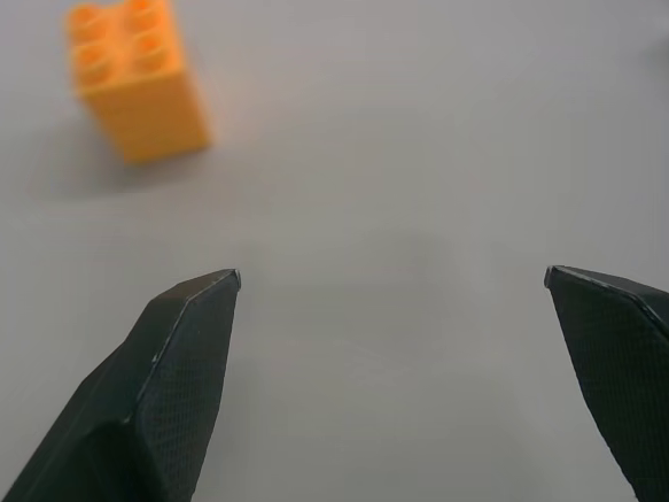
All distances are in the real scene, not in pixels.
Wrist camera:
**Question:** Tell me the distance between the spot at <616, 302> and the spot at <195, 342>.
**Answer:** 69 millimetres

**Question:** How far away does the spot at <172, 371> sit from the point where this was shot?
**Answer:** 65 millimetres

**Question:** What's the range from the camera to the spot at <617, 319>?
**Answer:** 73 millimetres

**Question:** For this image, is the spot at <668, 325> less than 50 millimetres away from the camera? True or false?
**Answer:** false

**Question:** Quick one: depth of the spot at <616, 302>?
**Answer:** 73 millimetres

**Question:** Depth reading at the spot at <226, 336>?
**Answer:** 90 millimetres

